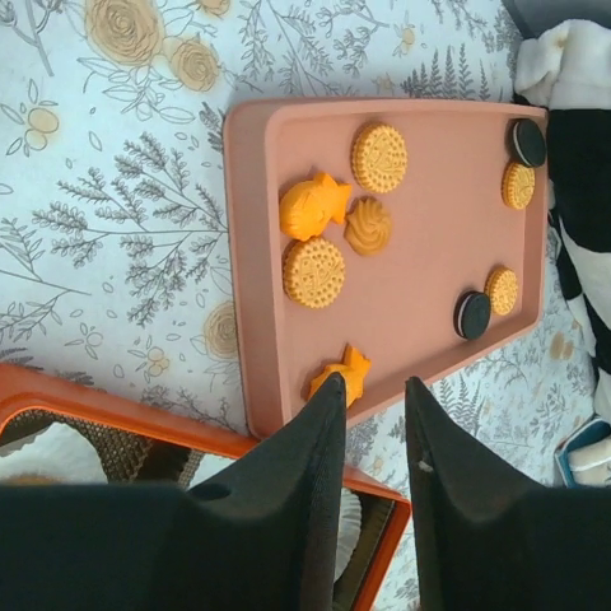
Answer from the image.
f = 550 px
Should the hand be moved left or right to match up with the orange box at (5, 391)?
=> My answer: left.
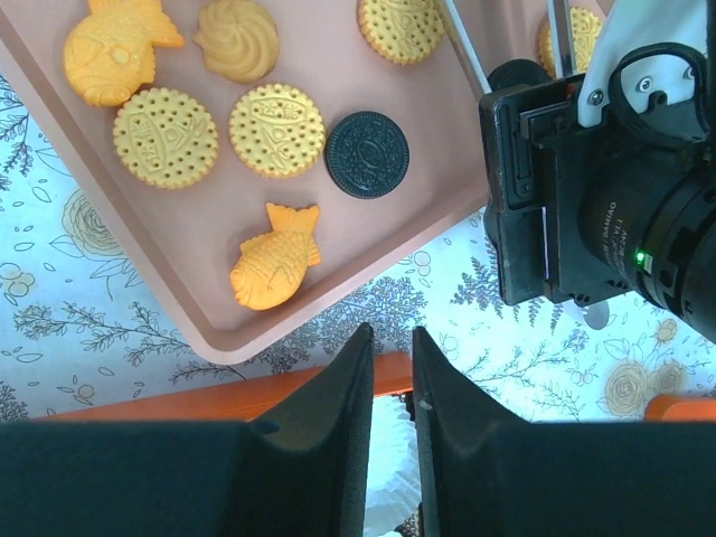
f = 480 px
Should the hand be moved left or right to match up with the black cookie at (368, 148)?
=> My answer: left.
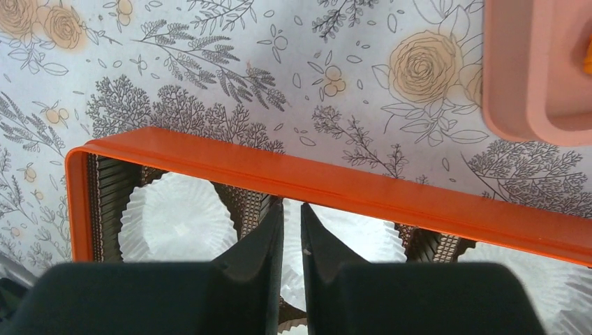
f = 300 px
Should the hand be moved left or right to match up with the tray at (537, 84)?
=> My answer: right.
